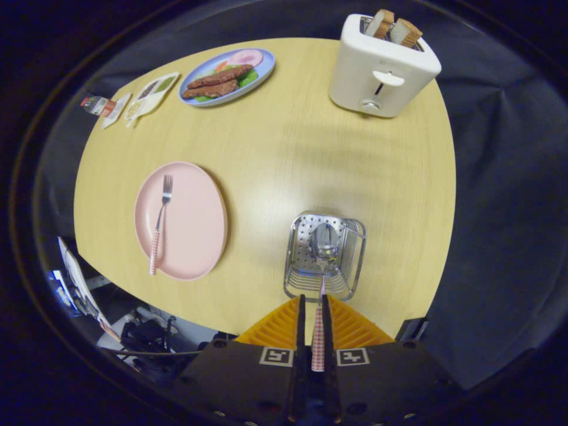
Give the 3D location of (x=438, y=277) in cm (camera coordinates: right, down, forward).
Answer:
(28.2, 14.0, 24.8)

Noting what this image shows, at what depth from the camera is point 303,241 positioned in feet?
0.880

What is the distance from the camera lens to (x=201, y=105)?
277 millimetres

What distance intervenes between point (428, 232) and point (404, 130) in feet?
0.704

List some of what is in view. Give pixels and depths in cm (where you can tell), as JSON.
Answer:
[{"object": "pink plate", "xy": [197, 236], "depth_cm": 29.7}, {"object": "wire cutlery holder", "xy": [350, 260]}, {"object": "spoon", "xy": [323, 248]}]

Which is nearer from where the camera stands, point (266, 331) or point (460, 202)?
point (266, 331)

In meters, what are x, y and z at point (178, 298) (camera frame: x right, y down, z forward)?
(-0.239, 0.201, 0.320)

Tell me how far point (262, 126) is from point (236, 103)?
92 millimetres

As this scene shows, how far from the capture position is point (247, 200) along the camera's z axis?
29.3 cm

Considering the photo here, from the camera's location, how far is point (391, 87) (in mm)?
162

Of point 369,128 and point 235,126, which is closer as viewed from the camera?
point 369,128

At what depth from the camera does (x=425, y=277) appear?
0.828 ft

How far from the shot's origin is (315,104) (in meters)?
0.278

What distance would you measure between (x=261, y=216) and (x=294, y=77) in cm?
31.0

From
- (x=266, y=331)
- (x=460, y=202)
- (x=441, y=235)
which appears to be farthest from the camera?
(x=460, y=202)

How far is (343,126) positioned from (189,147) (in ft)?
0.910

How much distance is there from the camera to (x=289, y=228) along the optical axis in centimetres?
28.5

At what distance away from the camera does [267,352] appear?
0.062 meters
